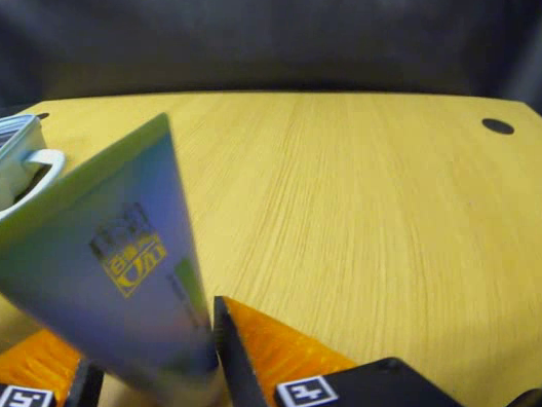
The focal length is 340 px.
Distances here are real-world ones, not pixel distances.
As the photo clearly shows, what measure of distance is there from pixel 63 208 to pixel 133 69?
657mm

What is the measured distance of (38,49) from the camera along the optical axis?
542 mm

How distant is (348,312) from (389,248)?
7.1 cm

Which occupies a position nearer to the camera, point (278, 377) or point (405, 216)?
point (278, 377)

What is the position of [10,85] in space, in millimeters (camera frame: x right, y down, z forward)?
(-676, -356, 613)

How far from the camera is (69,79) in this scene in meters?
0.60

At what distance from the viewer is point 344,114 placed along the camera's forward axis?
46.3cm

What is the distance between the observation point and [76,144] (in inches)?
16.62

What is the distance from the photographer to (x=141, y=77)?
1.933 ft

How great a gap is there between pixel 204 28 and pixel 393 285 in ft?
1.79

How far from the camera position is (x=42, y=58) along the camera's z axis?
0.56 metres

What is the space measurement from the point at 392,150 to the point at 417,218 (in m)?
0.13

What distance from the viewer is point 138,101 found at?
0.58 meters

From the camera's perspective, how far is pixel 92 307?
0.196ft

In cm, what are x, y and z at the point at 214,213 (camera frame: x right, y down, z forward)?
(-4.9, 1.0, 28.3)

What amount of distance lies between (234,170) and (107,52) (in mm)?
475

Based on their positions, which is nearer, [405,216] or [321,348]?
[321,348]

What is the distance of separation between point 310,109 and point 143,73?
36.0 cm

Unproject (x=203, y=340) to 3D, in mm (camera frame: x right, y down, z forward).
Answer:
(-20, 58, 111)

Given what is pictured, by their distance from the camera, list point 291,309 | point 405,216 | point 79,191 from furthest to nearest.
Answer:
point 405,216 > point 291,309 > point 79,191

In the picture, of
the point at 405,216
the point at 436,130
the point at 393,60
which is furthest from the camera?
the point at 393,60

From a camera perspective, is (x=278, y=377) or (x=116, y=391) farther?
(x=116, y=391)

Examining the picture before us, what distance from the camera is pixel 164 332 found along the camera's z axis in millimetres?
86
